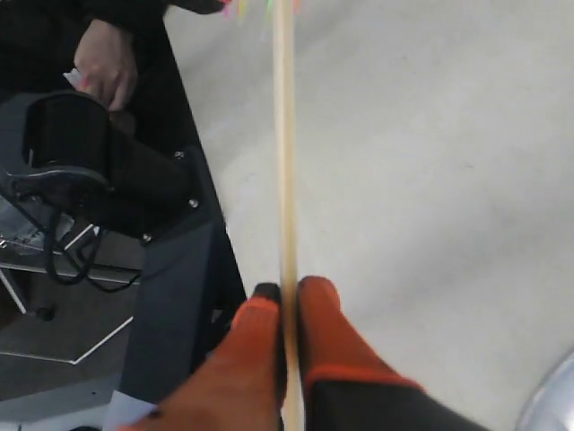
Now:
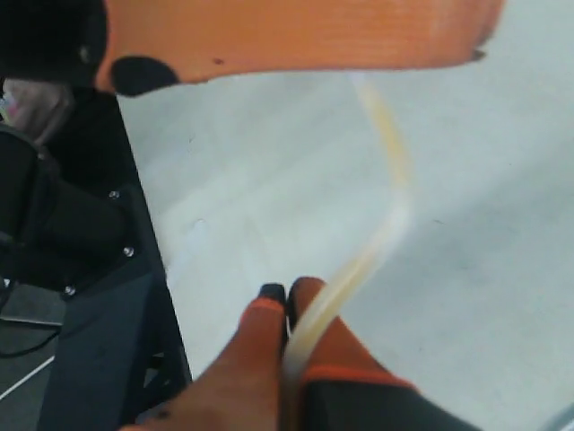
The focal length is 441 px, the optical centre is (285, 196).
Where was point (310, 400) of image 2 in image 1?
on the gripper
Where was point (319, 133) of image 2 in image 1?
[362, 88]
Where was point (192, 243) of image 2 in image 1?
[247, 195]
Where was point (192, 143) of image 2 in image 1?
[245, 105]
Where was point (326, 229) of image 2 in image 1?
[366, 177]
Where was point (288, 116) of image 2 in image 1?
[332, 74]
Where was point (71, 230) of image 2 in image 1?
[144, 184]
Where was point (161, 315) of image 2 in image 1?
[223, 258]
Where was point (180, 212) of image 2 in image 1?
[236, 168]
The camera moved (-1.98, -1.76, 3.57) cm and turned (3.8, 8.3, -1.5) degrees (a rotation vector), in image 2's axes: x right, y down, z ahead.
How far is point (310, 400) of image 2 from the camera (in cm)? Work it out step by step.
Same point in image 1: it moves with the camera, so can't triangulate
Estimated depth: about 6.7 cm
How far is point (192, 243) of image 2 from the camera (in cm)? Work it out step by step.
Same point in image 1: (247, 195)
Lens distortion: small
With the camera's turn undone = (247, 195) rotated by (-3.8, -8.3, 1.5) degrees = (181, 223)
Parallax in y = 223 - 243 = -20 px
Pixels from centre = 223 - 196 = 27 px
Depth = (focal length * move down - pixels from centre * move ahead) / parallax = (441 * (-1.76) - 27 * 3.57) / (-20) = (-776.16 - 96.39) / (-20) = -872.55 / (-20) = 43.6 cm
